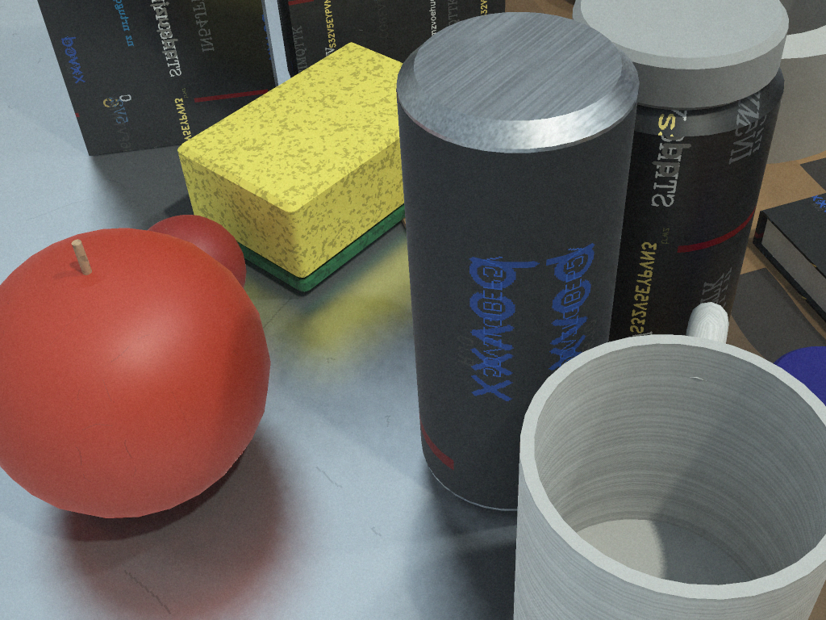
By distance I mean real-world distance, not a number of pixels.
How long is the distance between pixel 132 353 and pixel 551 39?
12.8 cm

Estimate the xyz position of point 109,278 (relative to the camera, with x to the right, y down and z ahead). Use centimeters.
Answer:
(-8.0, -0.8, 26.5)

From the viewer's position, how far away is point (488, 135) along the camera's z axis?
8.03 inches

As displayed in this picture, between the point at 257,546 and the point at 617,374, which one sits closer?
the point at 617,374

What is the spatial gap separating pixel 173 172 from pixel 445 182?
242mm

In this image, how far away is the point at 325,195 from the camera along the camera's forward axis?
1.147 ft

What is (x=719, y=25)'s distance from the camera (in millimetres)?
257

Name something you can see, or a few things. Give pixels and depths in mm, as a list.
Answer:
- sponge (306, 167): 355 mm

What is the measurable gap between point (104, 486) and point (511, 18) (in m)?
0.16

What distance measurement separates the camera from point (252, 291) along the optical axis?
37.3 cm

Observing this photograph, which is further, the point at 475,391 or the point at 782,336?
the point at 782,336

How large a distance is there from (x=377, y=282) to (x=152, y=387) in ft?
0.43

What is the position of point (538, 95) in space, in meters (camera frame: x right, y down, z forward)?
(0.026, -0.044, 0.209)

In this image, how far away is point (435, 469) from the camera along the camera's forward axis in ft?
0.97

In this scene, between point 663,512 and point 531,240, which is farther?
point 663,512

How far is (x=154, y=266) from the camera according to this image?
10.64 inches

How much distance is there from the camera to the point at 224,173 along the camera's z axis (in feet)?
1.17

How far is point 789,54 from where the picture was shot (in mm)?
377
